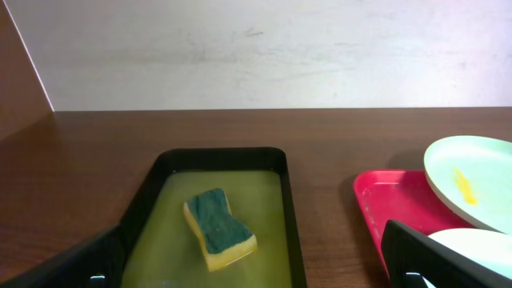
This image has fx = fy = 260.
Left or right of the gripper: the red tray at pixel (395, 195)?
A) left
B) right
B) right
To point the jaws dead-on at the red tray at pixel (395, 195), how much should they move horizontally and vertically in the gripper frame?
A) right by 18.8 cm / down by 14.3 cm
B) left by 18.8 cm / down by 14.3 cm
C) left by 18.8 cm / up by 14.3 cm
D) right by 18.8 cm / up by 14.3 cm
A) right by 18.8 cm / down by 14.3 cm
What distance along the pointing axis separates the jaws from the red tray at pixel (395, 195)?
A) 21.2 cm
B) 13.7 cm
A) 21.2 cm
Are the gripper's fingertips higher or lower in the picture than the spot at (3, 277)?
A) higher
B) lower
A) higher
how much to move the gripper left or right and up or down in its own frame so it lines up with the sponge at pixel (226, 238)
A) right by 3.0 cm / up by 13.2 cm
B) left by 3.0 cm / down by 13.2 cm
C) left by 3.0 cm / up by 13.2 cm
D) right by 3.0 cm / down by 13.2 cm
B) left by 3.0 cm / down by 13.2 cm
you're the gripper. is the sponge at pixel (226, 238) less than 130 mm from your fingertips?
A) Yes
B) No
B) No
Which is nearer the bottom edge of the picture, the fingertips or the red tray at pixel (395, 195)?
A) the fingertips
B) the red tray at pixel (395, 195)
A) the fingertips
